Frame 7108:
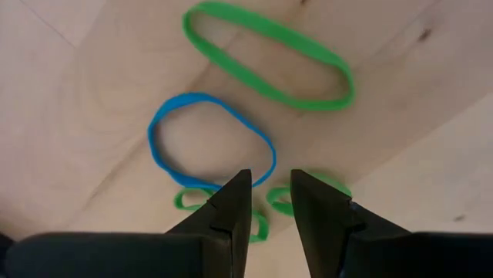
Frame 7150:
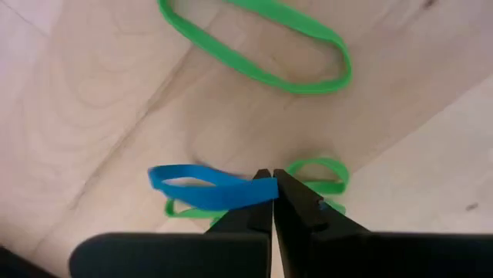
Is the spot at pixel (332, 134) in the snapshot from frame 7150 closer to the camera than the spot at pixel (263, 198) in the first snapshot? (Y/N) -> Y
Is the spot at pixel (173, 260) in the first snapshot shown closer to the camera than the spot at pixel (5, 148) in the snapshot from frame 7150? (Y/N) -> Y
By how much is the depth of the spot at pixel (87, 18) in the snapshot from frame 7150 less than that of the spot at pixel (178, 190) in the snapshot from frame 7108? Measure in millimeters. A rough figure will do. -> 43 mm
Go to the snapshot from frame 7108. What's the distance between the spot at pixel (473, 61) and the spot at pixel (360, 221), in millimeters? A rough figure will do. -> About 90 mm
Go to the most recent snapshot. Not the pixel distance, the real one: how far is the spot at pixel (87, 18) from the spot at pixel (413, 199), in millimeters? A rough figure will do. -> About 166 mm
